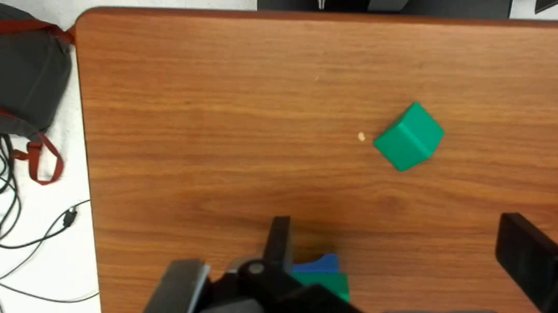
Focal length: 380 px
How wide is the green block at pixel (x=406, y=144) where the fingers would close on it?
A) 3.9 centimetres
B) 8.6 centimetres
A
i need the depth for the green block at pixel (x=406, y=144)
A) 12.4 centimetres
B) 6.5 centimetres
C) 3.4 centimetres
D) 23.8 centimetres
D
